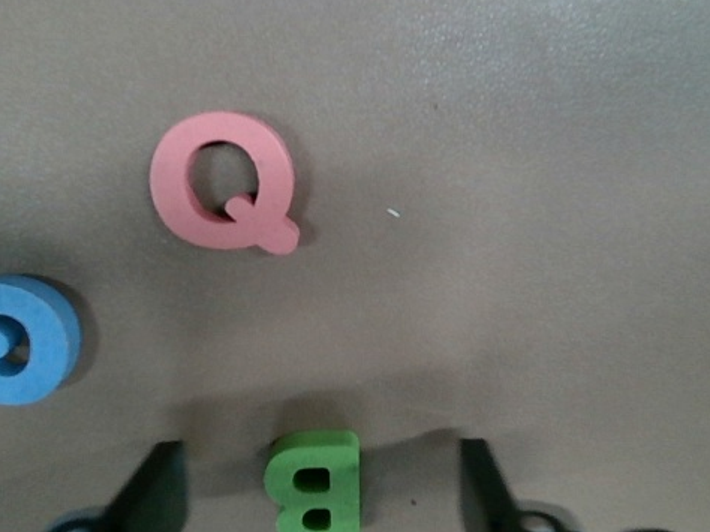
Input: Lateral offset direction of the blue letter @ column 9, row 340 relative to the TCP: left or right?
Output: I'd say left.
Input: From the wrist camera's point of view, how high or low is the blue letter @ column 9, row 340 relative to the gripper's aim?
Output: Offset is 1.6 inches up.
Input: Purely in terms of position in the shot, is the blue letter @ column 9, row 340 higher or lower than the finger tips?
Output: The blue letter @ column 9, row 340 is higher in the shot.
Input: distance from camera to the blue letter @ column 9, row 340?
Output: Somewhere near 5.5 inches.
